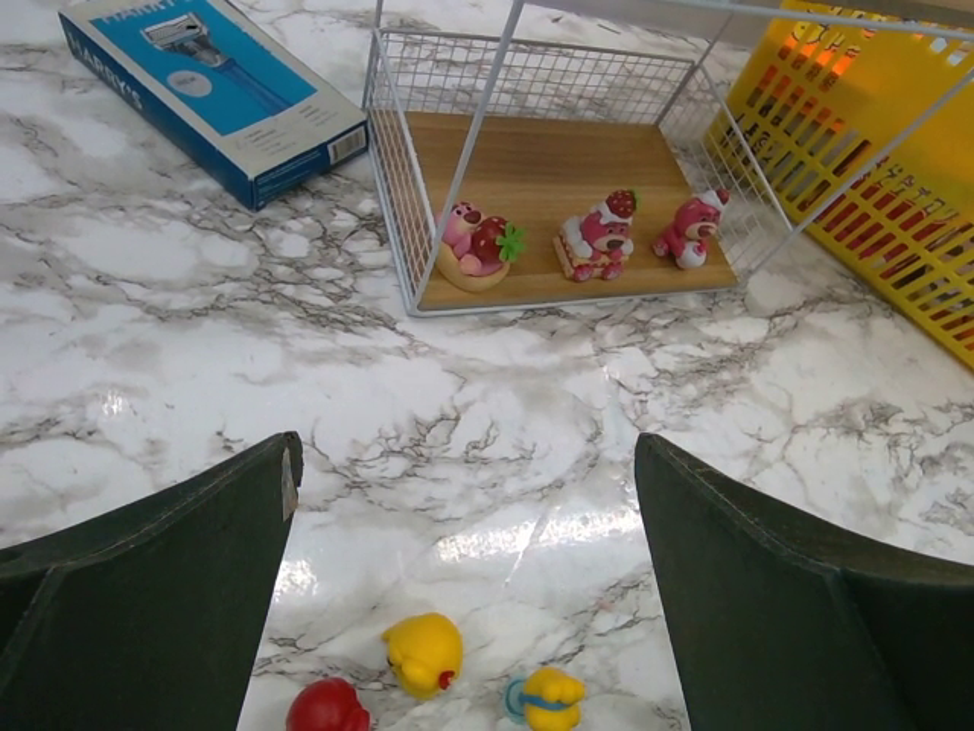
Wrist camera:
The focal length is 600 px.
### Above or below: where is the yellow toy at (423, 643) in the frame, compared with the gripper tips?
below

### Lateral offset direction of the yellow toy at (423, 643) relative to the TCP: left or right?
left

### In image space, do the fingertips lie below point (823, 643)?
no

